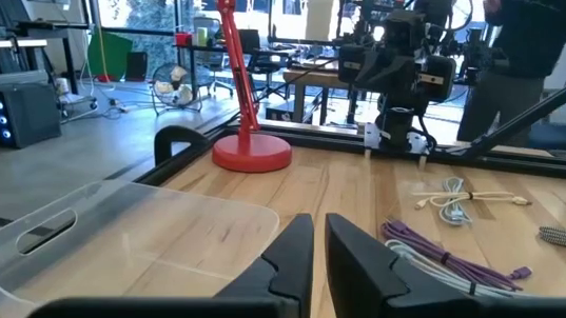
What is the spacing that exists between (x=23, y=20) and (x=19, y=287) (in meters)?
4.197

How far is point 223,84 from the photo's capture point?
470.6cm

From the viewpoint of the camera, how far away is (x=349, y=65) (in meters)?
0.562

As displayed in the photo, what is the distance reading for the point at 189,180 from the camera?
1.793 feet

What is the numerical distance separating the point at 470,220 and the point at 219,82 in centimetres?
452.6

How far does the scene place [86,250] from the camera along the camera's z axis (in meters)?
0.340

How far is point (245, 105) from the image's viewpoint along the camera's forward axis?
2.060ft

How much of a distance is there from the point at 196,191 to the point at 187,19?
14.215 feet

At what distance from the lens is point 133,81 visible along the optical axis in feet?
15.524

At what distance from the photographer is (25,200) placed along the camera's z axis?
2.124m

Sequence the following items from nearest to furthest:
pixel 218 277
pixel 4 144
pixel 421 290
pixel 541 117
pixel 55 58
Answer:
pixel 421 290 < pixel 218 277 < pixel 541 117 < pixel 4 144 < pixel 55 58

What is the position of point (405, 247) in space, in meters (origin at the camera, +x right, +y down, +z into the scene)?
(0.138, 0.101, 0.380)

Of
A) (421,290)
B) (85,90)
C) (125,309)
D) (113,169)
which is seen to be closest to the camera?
(125,309)

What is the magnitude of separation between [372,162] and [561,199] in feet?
1.019

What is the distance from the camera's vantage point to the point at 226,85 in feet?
15.473

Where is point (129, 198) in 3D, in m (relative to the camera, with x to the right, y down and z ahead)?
(-0.156, 0.040, 0.347)

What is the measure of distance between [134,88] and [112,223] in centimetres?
481.8

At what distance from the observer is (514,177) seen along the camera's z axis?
62.5cm

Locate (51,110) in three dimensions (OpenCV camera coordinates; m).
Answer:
(-2.143, -0.451, 3.181)

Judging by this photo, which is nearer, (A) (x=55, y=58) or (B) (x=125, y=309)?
(B) (x=125, y=309)

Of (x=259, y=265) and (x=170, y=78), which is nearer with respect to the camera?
(x=259, y=265)

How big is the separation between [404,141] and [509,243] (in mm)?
306

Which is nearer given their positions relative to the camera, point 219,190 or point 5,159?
point 219,190
